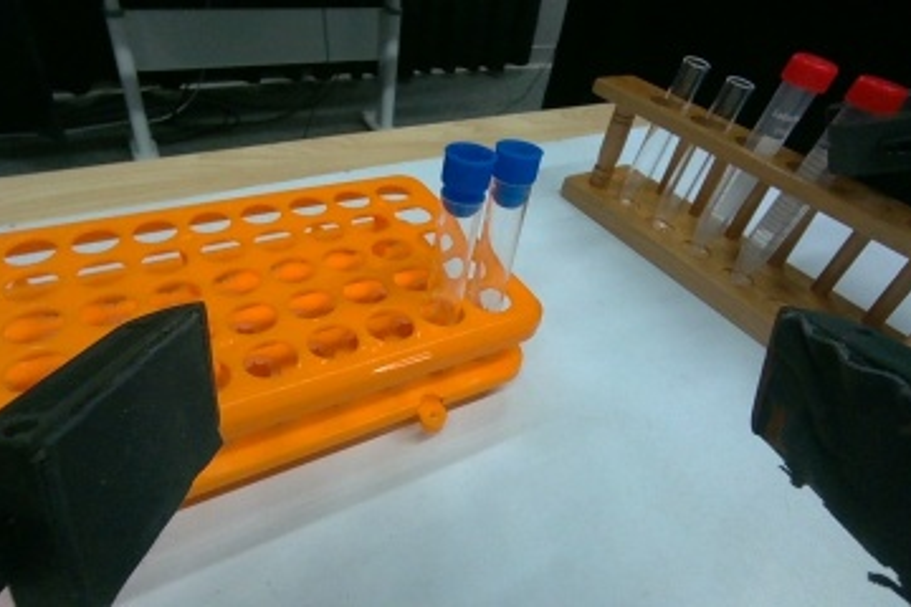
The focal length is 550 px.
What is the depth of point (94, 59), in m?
1.789
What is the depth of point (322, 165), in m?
0.435
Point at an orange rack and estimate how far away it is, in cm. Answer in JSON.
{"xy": [304, 261], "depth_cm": 23.0}
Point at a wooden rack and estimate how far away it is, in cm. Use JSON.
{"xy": [884, 221], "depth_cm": 24.2}
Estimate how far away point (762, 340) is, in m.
0.299
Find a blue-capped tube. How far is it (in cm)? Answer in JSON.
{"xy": [520, 155], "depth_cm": 18.2}
